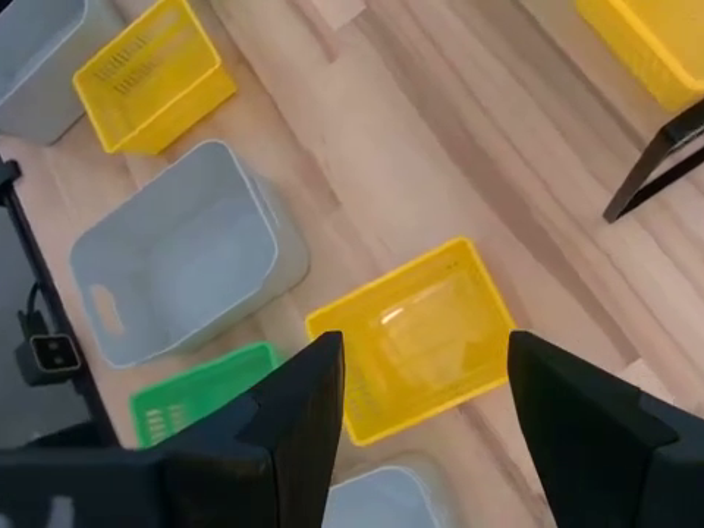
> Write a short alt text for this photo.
A robot gripper hovers over yellow, grey and green plastic bins on a wood-grain surface.
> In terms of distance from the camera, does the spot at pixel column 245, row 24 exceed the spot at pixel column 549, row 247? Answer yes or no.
yes
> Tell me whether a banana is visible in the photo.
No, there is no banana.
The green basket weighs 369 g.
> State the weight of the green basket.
369 g
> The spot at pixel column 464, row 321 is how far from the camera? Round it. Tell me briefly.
Estimated at 16 inches.
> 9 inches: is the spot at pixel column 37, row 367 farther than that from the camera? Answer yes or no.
yes
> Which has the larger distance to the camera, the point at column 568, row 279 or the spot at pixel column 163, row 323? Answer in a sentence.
My answer is the spot at pixel column 163, row 323.
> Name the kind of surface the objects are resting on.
A light wood-grain surface
